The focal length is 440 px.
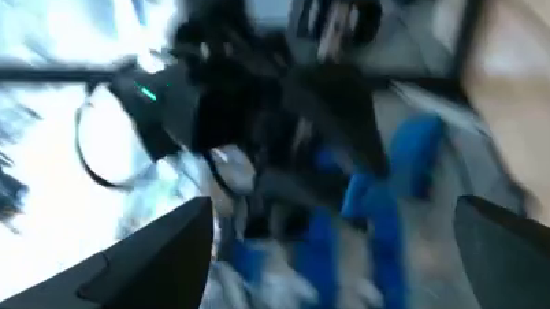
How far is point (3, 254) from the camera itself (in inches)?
111.65

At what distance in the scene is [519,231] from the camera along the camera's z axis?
0.267 ft

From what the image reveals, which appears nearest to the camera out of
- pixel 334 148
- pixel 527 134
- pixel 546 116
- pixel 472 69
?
pixel 334 148

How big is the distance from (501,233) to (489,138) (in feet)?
1.973

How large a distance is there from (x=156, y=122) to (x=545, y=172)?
1.370ft

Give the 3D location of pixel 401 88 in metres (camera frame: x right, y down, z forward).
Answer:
(0.210, -0.111, 0.723)

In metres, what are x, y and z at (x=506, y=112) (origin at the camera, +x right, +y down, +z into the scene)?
(0.307, -0.055, 0.570)

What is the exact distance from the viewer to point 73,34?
3686mm

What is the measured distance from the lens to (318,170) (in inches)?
11.66

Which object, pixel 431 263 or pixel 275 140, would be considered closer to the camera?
pixel 275 140

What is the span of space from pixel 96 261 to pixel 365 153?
0.616ft

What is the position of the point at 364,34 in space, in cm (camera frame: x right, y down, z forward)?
(6.0, -8.0, 29.1)

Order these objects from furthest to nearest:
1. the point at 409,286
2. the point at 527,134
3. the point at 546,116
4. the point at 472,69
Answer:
the point at 409,286 > the point at 472,69 > the point at 527,134 > the point at 546,116

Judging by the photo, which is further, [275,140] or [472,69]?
[472,69]

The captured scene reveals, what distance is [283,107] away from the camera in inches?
11.23

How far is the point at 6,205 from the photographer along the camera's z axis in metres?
2.745

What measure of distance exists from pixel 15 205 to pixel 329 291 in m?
2.202

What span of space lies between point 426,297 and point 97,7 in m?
3.533

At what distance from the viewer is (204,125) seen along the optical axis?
28.2 centimetres

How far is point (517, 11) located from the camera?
0.537 metres

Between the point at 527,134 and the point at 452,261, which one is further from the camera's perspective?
the point at 452,261

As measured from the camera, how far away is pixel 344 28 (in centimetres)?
28.4

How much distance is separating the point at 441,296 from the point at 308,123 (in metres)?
3.318
